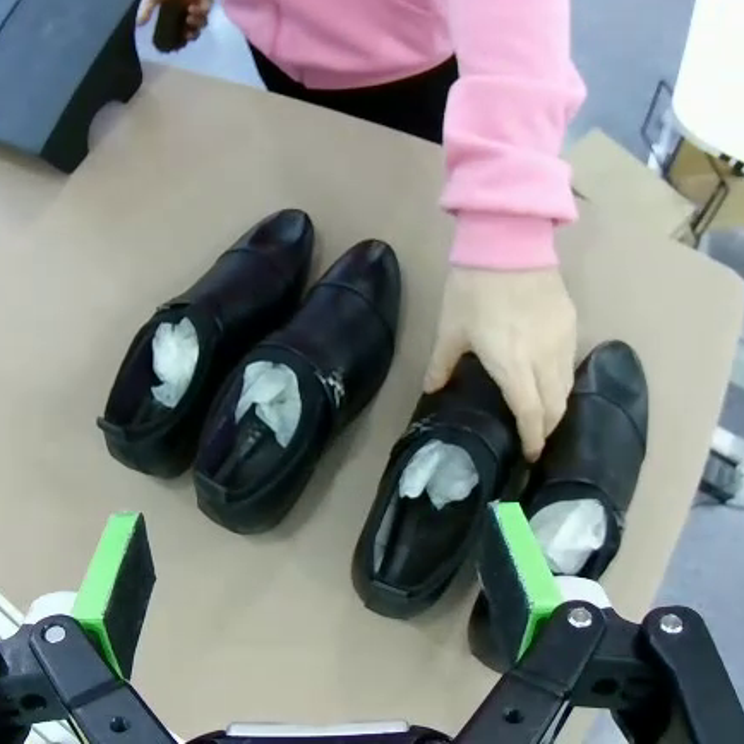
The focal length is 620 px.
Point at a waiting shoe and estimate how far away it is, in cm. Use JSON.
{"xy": [456, 453], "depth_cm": 37.9}
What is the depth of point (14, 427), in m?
0.552
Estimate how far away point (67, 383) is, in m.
0.564
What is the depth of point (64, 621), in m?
0.092
